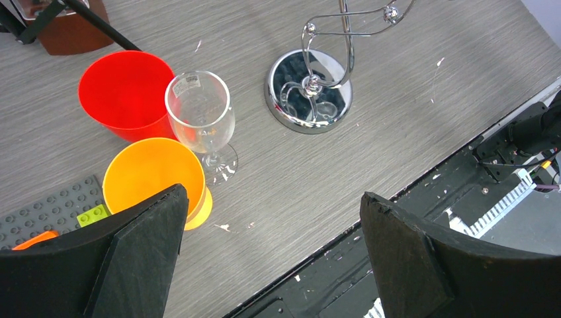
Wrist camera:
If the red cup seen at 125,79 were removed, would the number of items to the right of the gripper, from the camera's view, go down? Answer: No
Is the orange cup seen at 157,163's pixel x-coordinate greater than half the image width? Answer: No
